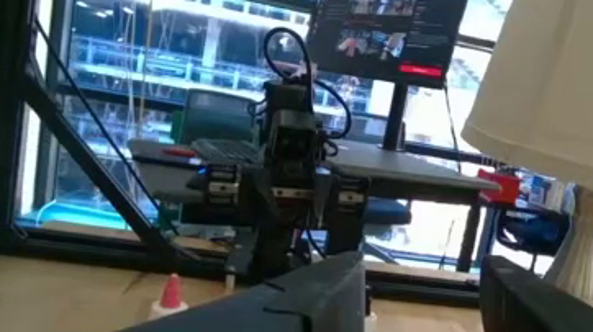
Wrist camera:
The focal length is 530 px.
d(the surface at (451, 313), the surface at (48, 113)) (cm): 59
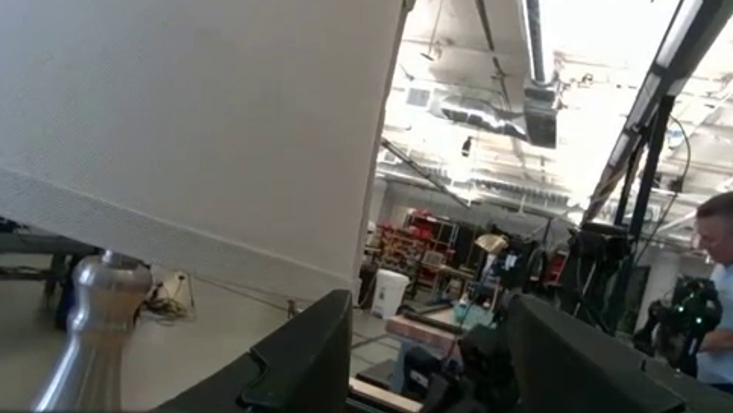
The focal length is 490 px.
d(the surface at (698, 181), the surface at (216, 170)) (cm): 548
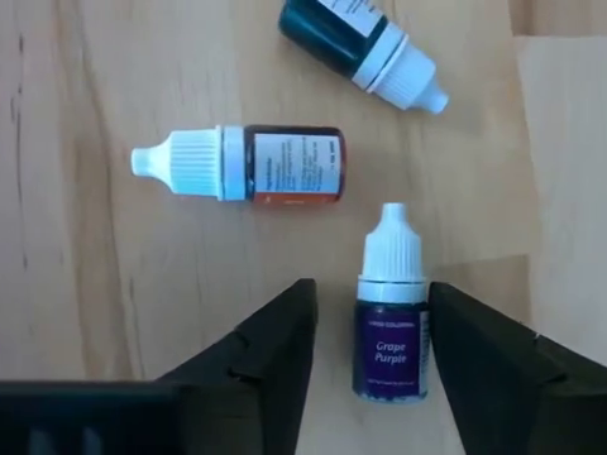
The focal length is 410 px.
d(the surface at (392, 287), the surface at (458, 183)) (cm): 4
